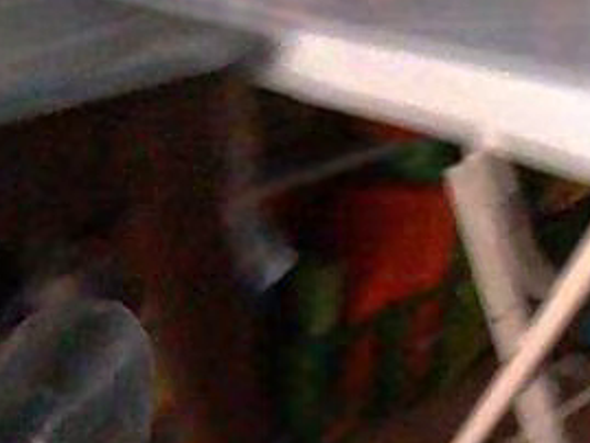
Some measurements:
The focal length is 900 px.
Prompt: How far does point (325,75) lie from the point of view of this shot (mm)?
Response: 526 mm.

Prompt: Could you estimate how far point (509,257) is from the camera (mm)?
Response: 707 mm.

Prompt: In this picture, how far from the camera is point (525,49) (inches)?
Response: 17.5 in.

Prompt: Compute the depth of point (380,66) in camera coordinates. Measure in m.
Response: 0.493 m.

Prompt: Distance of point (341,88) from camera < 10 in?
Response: No.

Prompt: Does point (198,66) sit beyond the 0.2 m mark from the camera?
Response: Yes.

